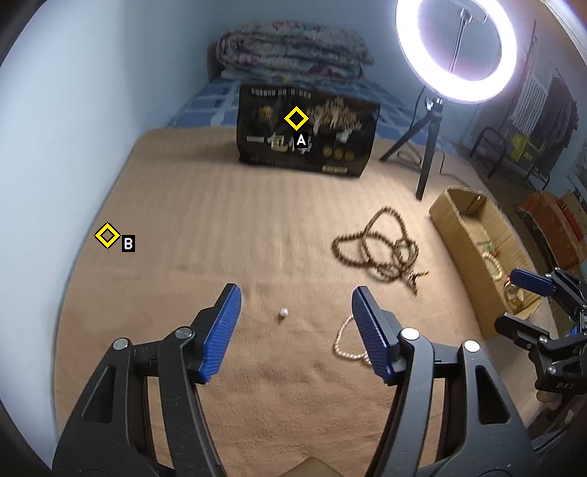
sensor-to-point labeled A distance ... 0.34 m.
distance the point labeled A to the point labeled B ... 0.35 m.
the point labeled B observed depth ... 0.25 m.
